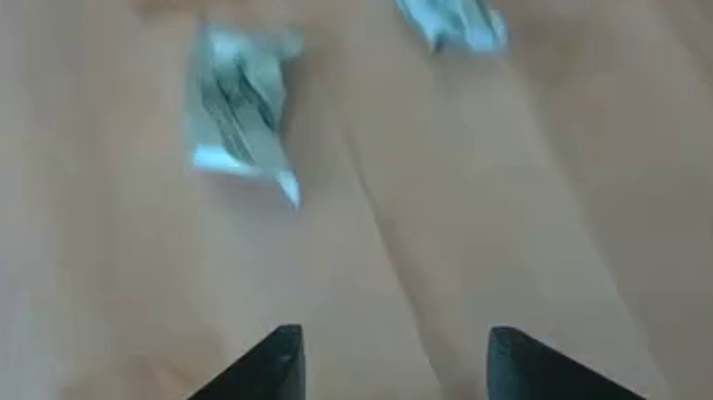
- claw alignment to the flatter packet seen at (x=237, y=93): left: 0.037m, up: 0.036m
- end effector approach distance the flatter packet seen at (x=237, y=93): 0.069m
